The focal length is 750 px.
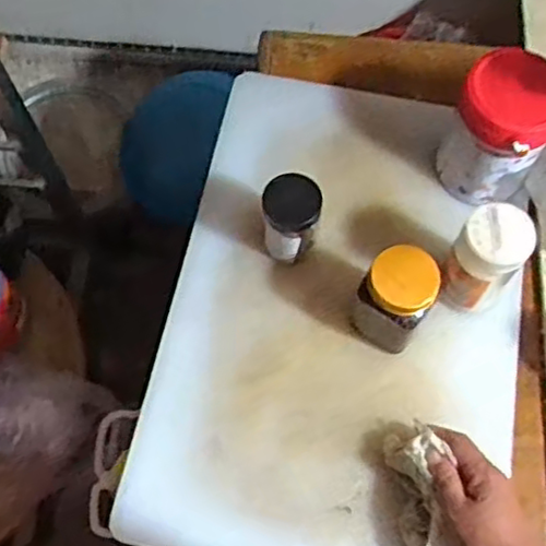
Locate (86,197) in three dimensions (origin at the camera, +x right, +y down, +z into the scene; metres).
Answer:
(-0.309, -0.126, 1.241)

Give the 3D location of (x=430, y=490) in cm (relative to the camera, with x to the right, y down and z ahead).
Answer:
(13.6, 18.8, 65.0)

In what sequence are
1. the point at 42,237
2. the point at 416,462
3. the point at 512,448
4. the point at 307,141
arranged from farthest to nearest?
1. the point at 42,237
2. the point at 307,141
3. the point at 512,448
4. the point at 416,462

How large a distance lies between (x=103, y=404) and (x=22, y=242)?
0.35 m

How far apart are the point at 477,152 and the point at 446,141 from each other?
0.05 m

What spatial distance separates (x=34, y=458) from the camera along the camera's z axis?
1.13 m

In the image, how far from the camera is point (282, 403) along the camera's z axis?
2.377ft

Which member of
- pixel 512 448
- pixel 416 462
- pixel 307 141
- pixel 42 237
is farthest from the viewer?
pixel 42 237

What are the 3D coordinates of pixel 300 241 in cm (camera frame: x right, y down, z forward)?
(2.8, -3.1, 74.0)

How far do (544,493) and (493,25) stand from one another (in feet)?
2.13

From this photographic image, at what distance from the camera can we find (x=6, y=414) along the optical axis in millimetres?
1103

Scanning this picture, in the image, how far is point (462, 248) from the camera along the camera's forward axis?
2.272ft

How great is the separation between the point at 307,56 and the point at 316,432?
1.552ft

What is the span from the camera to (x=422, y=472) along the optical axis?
0.66m

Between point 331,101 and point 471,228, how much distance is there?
238 mm

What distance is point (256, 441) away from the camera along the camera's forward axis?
0.72 meters

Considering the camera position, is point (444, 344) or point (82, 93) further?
point (82, 93)

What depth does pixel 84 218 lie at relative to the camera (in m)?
1.20

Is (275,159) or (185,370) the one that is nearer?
(185,370)

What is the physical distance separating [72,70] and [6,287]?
1.605 ft

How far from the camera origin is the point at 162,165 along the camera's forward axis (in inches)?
54.31

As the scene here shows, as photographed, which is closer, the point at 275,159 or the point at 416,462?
the point at 416,462

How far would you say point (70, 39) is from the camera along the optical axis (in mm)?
1346
